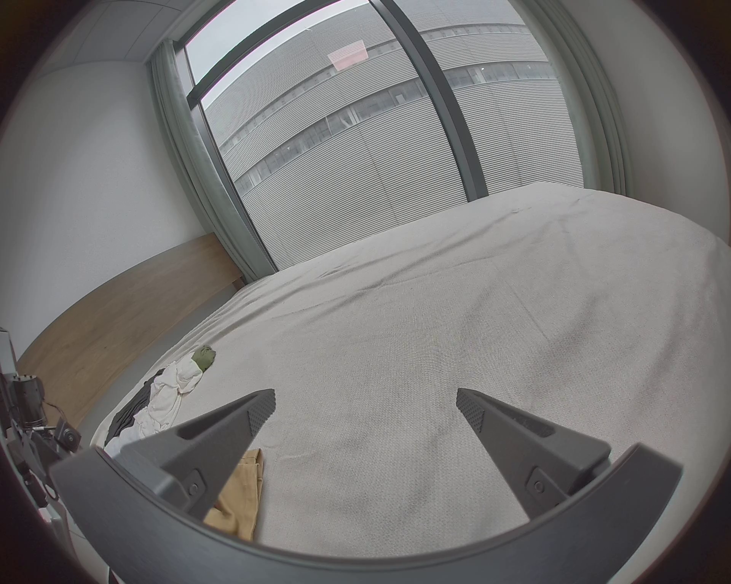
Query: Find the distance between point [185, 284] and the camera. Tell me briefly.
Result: 90.0 cm or so.
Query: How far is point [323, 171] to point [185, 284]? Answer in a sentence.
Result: It comes to 104.3 cm.
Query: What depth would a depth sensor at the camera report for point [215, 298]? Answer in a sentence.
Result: The depth is 112.3 cm.
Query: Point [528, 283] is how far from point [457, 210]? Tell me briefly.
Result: Approximately 66.0 cm.
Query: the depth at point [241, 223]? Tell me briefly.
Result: Approximately 110.8 cm.
